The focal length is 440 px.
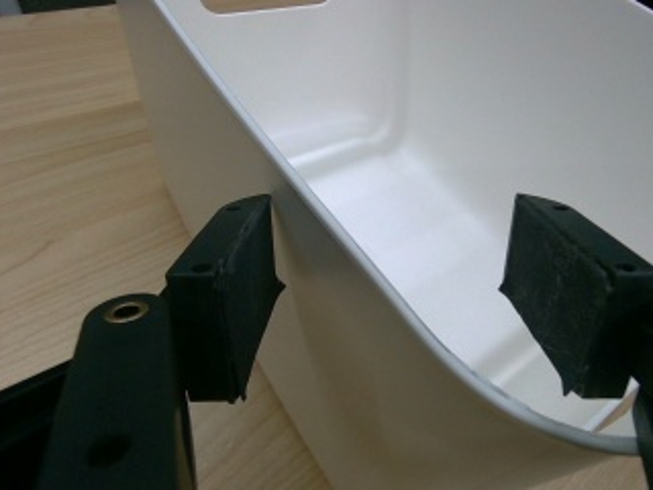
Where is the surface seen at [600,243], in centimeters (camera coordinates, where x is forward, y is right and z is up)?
(7.9, 5.2, 0.0)

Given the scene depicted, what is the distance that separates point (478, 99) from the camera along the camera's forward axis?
0.899 feet

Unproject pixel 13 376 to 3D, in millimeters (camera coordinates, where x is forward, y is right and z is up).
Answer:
(202, -134, -57)

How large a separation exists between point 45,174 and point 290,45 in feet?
0.544

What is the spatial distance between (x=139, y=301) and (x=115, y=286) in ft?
0.584

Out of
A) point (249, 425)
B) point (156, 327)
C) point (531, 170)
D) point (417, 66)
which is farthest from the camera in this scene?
point (417, 66)

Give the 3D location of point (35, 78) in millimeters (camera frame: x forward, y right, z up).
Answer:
(331, -205, 118)

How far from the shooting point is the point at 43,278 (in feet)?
0.766

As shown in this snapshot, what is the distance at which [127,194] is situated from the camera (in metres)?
0.273

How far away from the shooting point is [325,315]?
0.110m

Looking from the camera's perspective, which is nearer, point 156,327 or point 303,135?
point 156,327

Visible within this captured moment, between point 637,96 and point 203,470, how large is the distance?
0.863 feet

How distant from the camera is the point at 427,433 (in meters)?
0.090

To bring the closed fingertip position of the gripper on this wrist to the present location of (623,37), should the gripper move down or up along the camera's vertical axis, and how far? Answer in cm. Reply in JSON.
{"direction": "up", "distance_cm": 9.7}

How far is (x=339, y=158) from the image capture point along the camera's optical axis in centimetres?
30.5

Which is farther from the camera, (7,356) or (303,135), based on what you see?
(303,135)

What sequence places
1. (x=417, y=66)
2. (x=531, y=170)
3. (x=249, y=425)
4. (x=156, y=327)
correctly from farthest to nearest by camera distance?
(x=417, y=66) > (x=531, y=170) > (x=249, y=425) > (x=156, y=327)

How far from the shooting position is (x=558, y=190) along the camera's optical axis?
0.243 metres

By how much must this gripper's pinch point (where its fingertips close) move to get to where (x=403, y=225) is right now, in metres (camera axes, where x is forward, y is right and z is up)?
(0.168, 0.034, 0.008)

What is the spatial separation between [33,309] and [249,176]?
16.1cm

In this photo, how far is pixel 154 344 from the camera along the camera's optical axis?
0.216ft

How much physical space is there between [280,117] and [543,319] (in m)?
0.242

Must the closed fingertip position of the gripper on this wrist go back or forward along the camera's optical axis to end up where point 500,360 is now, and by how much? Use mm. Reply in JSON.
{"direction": "forward", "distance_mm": 117}

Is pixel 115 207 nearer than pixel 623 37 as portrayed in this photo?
No

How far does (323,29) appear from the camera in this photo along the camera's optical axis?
28.1 centimetres

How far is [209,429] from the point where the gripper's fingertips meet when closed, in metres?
0.140

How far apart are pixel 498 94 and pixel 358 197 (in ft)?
0.351
